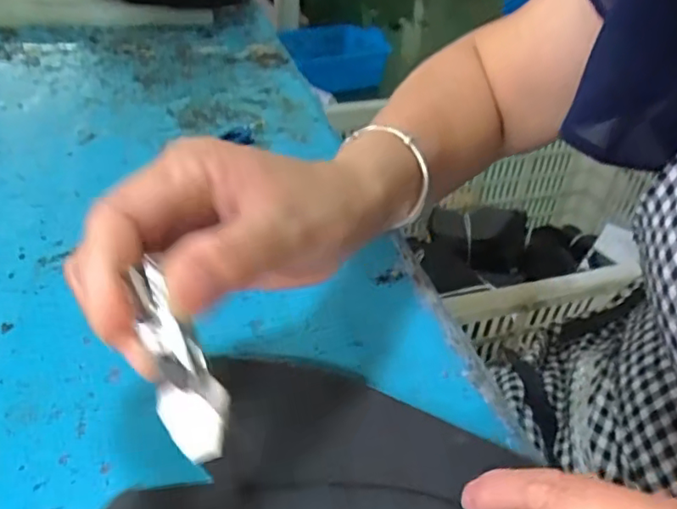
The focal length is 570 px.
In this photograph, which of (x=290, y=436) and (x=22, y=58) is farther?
(x=22, y=58)

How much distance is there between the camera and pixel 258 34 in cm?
70.5

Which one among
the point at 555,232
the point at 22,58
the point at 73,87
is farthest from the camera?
the point at 555,232

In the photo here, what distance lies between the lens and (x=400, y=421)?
245 millimetres

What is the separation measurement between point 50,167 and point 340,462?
1.033 ft

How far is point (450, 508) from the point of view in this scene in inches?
8.42

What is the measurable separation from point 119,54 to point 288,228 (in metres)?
0.514

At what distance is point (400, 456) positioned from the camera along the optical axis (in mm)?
232

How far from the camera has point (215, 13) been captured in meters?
0.711

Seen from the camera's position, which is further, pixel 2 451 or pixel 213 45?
pixel 213 45

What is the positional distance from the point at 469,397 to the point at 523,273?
75.4 cm

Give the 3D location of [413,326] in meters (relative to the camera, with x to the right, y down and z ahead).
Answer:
(0.041, 0.039, 0.307)

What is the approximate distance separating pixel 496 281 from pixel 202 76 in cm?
61.0

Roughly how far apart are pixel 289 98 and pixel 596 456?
0.403 meters

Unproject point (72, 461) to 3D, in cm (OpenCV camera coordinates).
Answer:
(-10.8, 8.4, 23.4)

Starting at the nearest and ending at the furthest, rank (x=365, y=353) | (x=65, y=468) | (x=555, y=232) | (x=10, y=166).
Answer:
(x=65, y=468) → (x=365, y=353) → (x=10, y=166) → (x=555, y=232)

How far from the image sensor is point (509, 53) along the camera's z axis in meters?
0.338

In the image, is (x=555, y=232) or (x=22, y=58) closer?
(x=22, y=58)

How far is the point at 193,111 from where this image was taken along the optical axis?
0.499m

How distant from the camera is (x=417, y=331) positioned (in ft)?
0.998

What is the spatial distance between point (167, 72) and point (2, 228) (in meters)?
0.275

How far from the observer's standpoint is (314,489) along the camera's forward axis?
0.218 metres

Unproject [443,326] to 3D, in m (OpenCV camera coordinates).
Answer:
(0.057, 0.039, 0.307)
